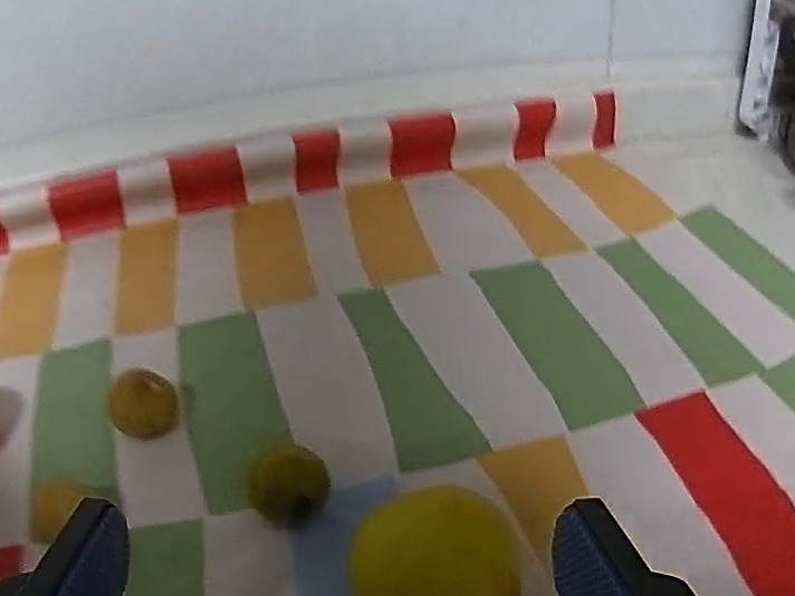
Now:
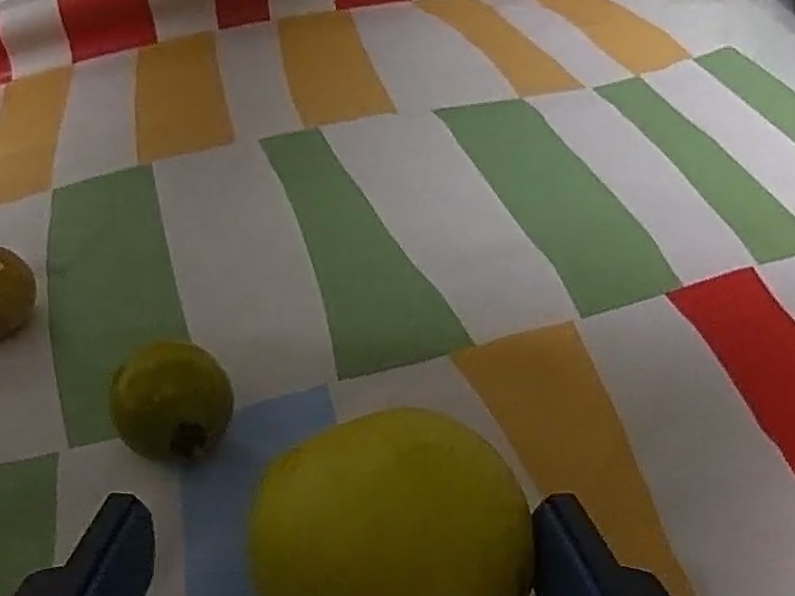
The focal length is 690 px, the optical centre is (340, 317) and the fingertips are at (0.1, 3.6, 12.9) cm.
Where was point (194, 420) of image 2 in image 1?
[308, 495]
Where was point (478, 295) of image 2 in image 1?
[496, 415]
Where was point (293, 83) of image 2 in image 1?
[360, 246]
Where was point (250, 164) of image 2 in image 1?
[331, 315]
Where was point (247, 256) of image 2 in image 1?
[332, 385]
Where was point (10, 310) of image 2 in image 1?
[162, 417]
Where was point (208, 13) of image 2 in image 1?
[288, 180]
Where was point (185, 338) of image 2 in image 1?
[292, 441]
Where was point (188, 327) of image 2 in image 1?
[291, 433]
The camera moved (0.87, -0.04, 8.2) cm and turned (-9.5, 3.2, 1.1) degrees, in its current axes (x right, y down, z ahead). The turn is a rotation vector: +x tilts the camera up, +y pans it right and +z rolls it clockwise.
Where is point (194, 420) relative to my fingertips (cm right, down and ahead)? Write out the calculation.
Match in image 1: (308, 495)
Lens distortion: small
Without the rotation = (308, 495) rotated by (9.5, -3.2, -1.1) degrees = (273, 378)
Parallax in x = 273 - 194 = 79 px
Pixels from centre = 273 - 340 = -67 px
Depth = (focal length * move right - pixels from centre * move ahead) / parallax = (690 * 0.87 - (-67) * 8.2) / 79 = (600.3 - (-549.4)) / 79 = 1149.7 / 79 = 14.6 cm
Right of the camera = (x - centre x) * depth / focal length = (194 - 340) * 14.6 / 690 = -3.1 cm
Down from the camera = (y - centre y) * depth / focal length = (420 - 317) * 14.6 / 690 = 2.2 cm
Offset = (right, down, depth) - fingertips = (-3.1, 2.2, 14.6) - (0.1, 3.6, 12.9) = (-3.2, -1.4, 1.7) cm
Between the fingers? no
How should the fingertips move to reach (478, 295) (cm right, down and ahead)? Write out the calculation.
Match in image 1: (496, 415)
Lens distortion: too large to triangulate
Depth ≈ 18.9 cm
Right of the camera = (x - centre x) * depth / focal length = (478 - 340) * 18.9 / 690 = 3.8 cm
Down from the camera = (y - centre y) * depth / focal length = (295 - 317) * 18.9 / 690 = -0.6 cm
Offset = (right, down, depth) - fingertips = (3.8, -0.6, 18.9) - (0.1, 3.6, 12.9) = (3.7, -4.2, 6.0) cm
Between the fingers? no
